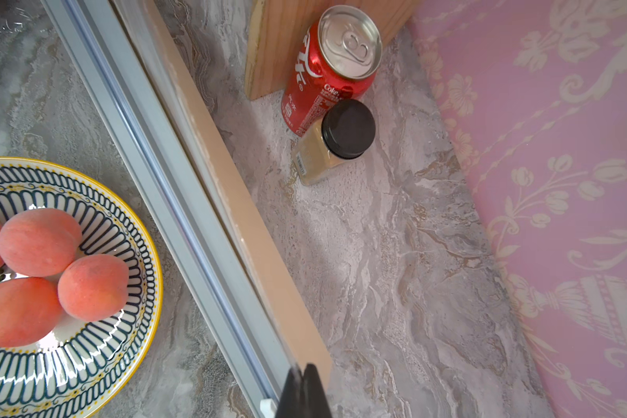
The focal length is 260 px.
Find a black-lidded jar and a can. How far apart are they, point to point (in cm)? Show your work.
Black-lidded jar: at (336, 139), depth ≈ 20.6 cm
Can: at (336, 66), depth ≈ 20.1 cm
Difference across the image ≈ 5.1 cm
Depth difference = 20.6 − 20.1 = 0.5 cm
Total distance = √(difference across the image² + depth difference²) = √(5.1² + 0.5²) = 5.1 cm
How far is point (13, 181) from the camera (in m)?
0.216
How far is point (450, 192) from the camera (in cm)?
36.6
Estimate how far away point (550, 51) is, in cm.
25.7
